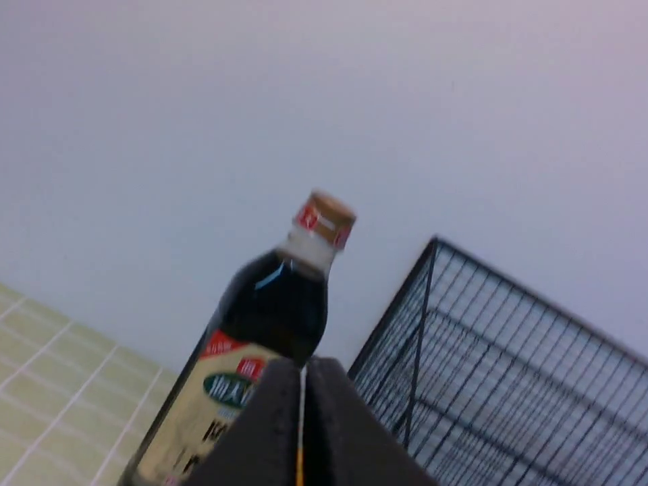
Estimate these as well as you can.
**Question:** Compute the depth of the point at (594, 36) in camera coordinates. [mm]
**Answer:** ~541 millimetres.

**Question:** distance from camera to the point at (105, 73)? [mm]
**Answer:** ~537 millimetres.

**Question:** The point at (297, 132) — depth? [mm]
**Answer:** ~555 millimetres.

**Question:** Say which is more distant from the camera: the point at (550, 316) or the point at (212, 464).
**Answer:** The point at (550, 316).

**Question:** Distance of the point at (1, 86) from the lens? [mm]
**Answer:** ~537 millimetres.

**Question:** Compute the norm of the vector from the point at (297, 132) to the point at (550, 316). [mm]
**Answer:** ~303 millimetres.

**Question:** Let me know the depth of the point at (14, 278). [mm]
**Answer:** ~581 millimetres.

